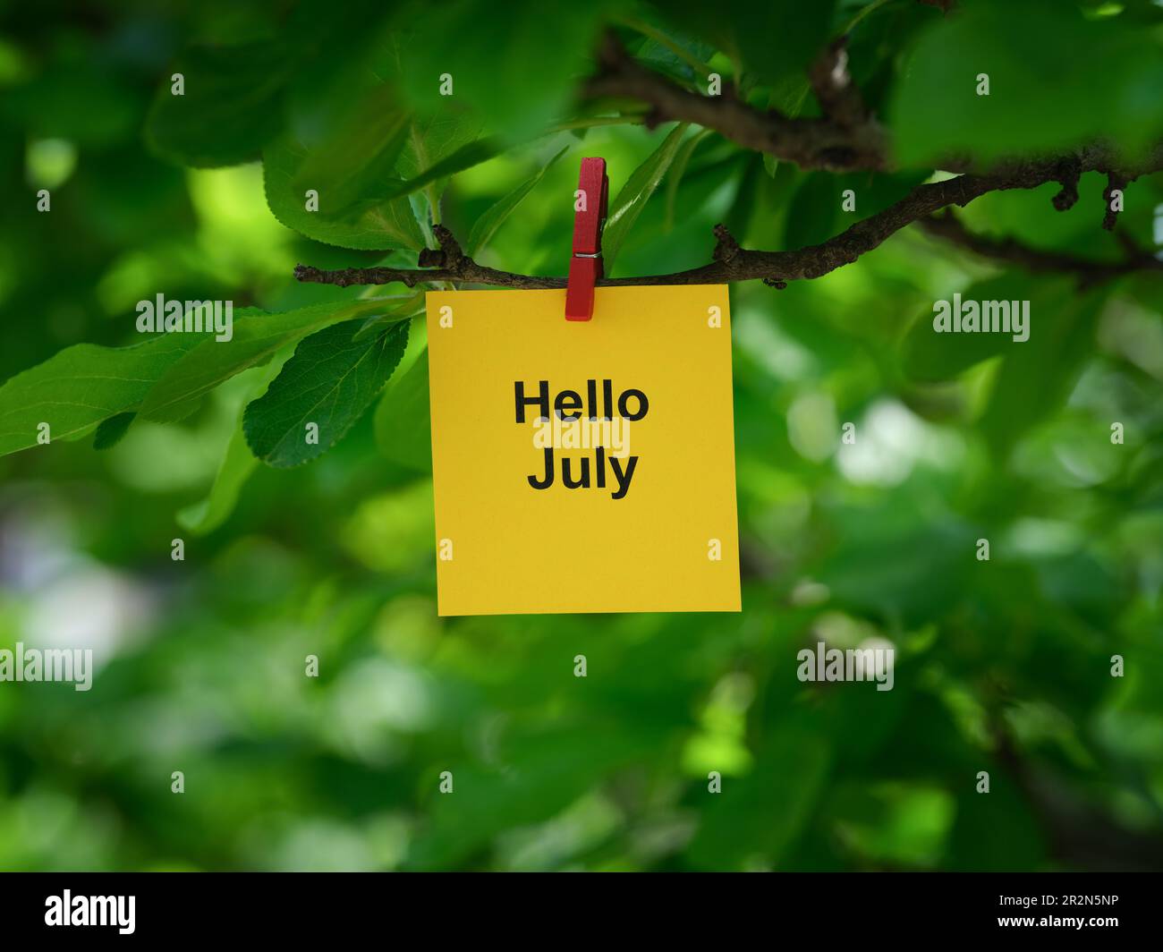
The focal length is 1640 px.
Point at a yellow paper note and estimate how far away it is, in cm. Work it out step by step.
Position in the image: (582, 451)
Opposite edges: (555, 290), (608, 608)
Apparent size = √((608 − 555)² + (608 − 290)²) = 322 px
Physical size ≈ 7.7 cm
Distance from the camera = focal length × physical size / apparent size = 1640 × 7.7 / 322 = 39.2 cm
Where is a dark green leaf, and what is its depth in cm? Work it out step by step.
Position in the image: (321, 392)
Opposite edges: (254, 453), (405, 321)
Apparent size = √((405 − 254)² + (453 − 321)²) = 201 px
Physical size ≈ 4.5 cm
Distance from the camera = focal length × physical size / apparent size = 1640 × 4.5 / 201 = 36.7 cm
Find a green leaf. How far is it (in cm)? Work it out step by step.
Position in the image: (241, 354)
Opposite edges: (140, 407), (373, 298)
Apparent size = √((373 − 140)² + (407 − 298)²) = 257 px
Physical size ≈ 5.7 cm
Distance from the camera = focal length × physical size / apparent size = 1640 × 5.7 / 257 = 36.4 cm
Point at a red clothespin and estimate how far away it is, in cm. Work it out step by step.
Position in the image: (588, 240)
Opposite edges: (577, 320), (597, 158)
Apparent size = √((597 − 577)² + (320 − 158)²) = 163 px
Physical size ≈ 3.8 cm
Distance from the camera = focal length × physical size / apparent size = 1640 × 3.8 / 163 = 38.2 cm
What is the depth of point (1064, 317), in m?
0.51
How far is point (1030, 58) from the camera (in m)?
0.28
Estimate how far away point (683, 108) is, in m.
0.32
